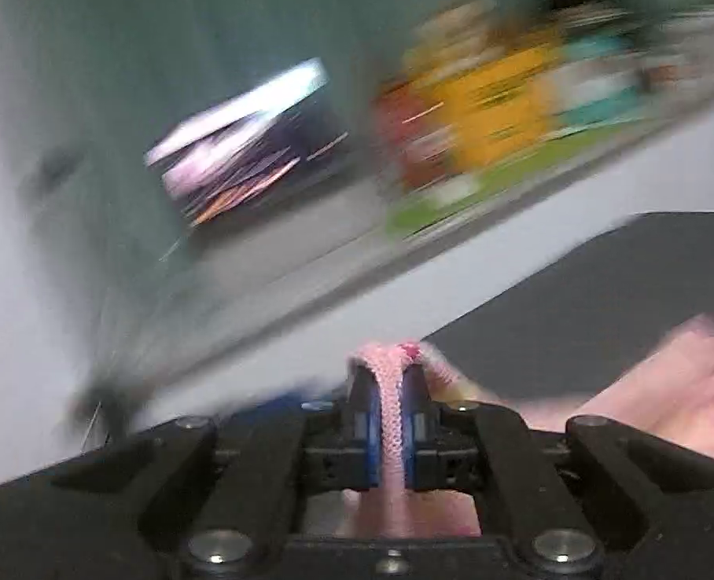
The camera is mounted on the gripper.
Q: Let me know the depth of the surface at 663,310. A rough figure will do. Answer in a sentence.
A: The range from the camera to the surface at 663,310 is 0.58 m.
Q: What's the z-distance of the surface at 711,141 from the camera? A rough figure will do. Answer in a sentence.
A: The surface at 711,141 is at a depth of 1.07 m.
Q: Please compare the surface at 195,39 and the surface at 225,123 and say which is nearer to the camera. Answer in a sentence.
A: For the surface at 195,39 versus the surface at 225,123, closer to the camera is the surface at 225,123.
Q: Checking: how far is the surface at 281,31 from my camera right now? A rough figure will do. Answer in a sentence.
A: From the lens, the surface at 281,31 is about 1.34 m away.
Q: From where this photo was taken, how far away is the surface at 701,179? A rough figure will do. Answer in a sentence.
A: The picture puts the surface at 701,179 at a depth of 1.07 m.
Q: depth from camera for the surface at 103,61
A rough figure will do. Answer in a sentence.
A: The range from the camera to the surface at 103,61 is 1.21 m.
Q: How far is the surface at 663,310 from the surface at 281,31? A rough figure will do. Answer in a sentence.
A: As the crow flies, the surface at 663,310 to the surface at 281,31 is 1.14 m.
